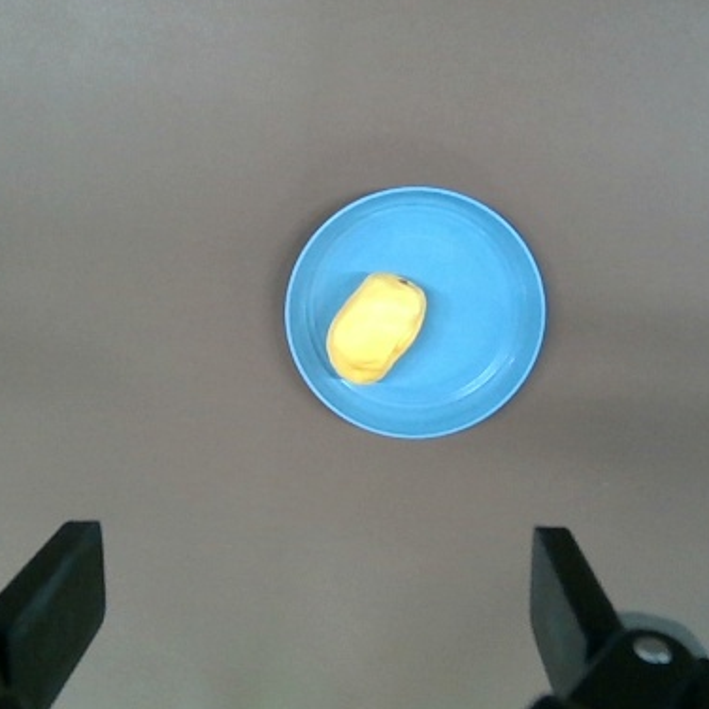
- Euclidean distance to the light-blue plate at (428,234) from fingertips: 0.42 m
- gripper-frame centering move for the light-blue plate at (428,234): right 0.06 m, up 0.04 m
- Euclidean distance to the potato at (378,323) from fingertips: 0.37 m
